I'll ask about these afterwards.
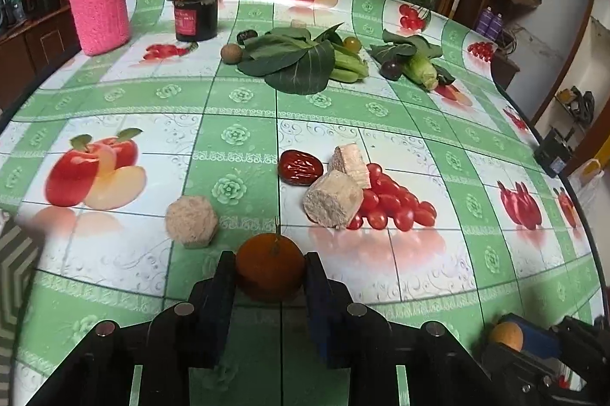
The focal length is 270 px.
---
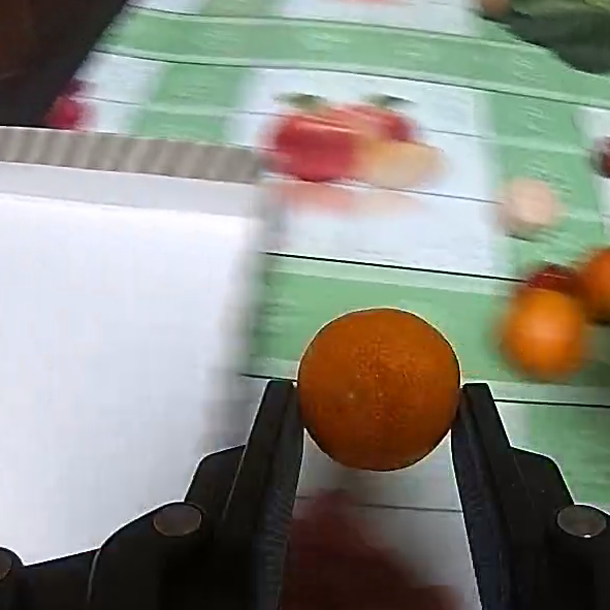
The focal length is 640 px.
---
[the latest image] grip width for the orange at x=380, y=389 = 2.9 cm
